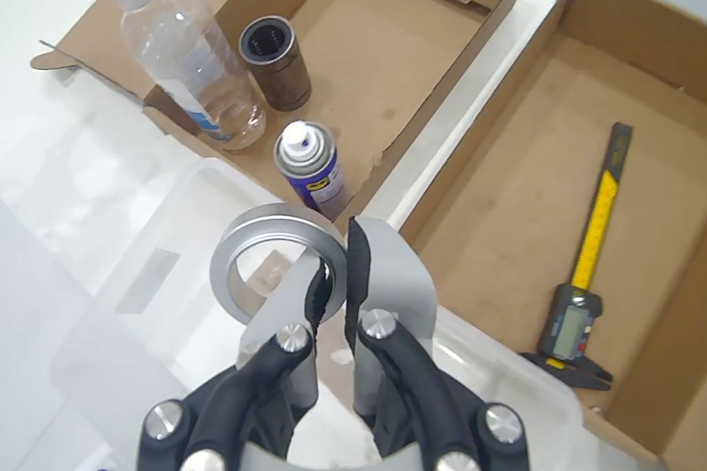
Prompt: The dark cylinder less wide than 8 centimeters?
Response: yes

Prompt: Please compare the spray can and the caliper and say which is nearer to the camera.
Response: the spray can

